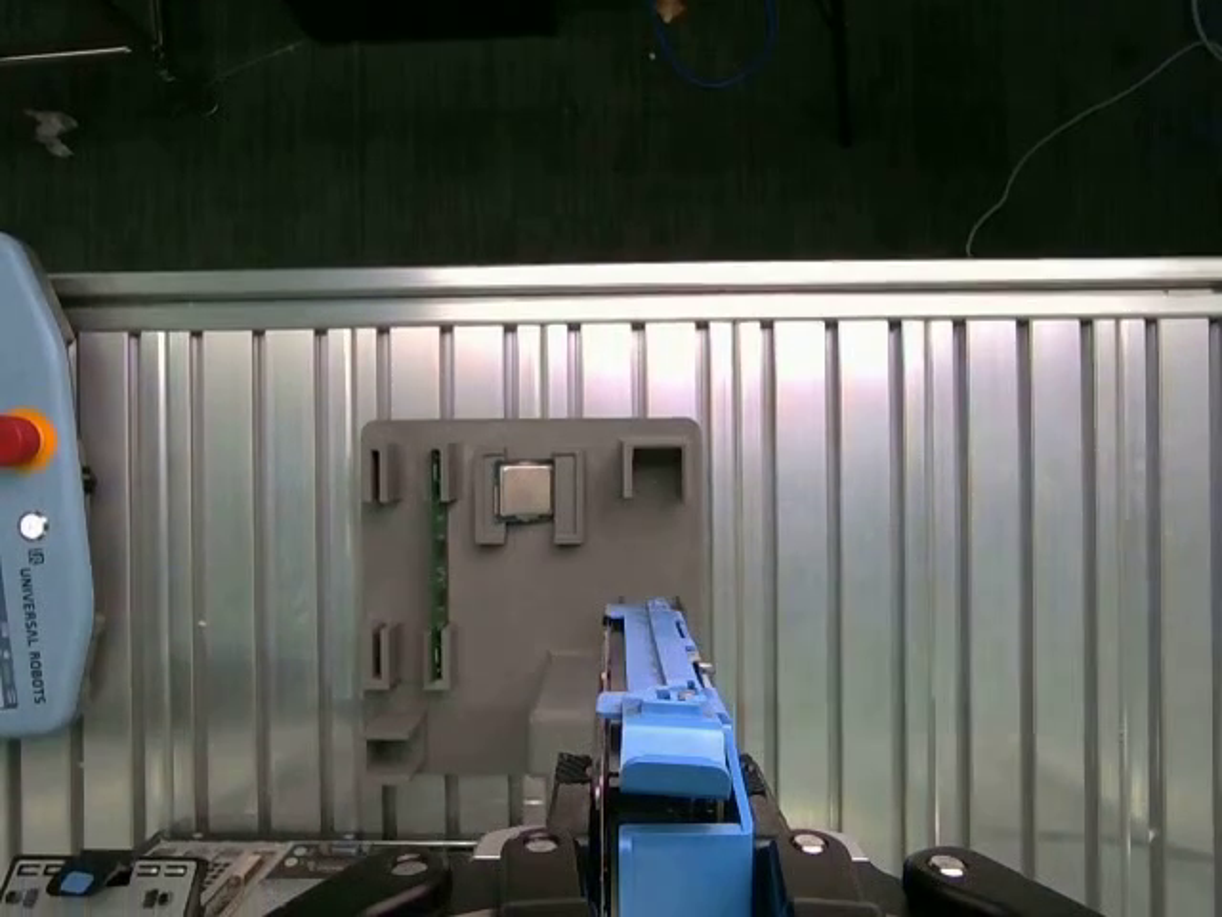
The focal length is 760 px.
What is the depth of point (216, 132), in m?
1.269
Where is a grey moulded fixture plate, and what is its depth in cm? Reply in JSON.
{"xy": [545, 575], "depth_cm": 45.9}
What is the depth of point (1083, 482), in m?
0.466
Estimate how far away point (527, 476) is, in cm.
45.0
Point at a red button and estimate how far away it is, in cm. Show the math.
Pixel: (18, 442)
Edges: (21, 419), (21, 467)
Apparent size = 467 - 419 = 48 px
Physical size ≈ 2.7 cm
Distance from the camera = focal length × physical size / apparent size = 760 × 2.7 / 48 = 42.8 cm
